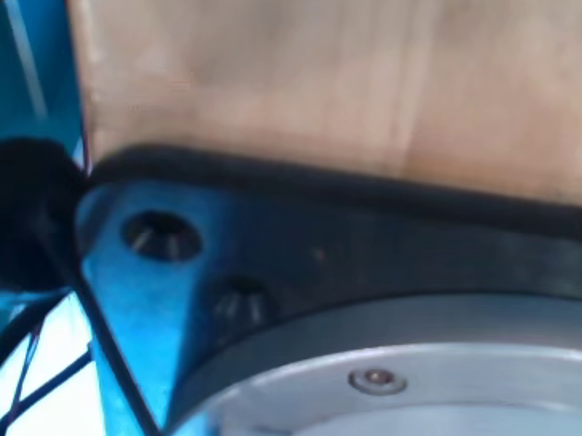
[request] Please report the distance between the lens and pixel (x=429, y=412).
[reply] Maybe 5.6 inches.
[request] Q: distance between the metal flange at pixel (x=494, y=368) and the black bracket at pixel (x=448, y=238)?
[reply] Best guess: 0.8 inches.
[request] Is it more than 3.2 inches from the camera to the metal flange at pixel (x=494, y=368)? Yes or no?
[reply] yes
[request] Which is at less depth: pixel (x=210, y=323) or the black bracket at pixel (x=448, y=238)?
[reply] That would be the black bracket at pixel (x=448, y=238).
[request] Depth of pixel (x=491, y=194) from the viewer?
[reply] I'd say 4.8 inches.
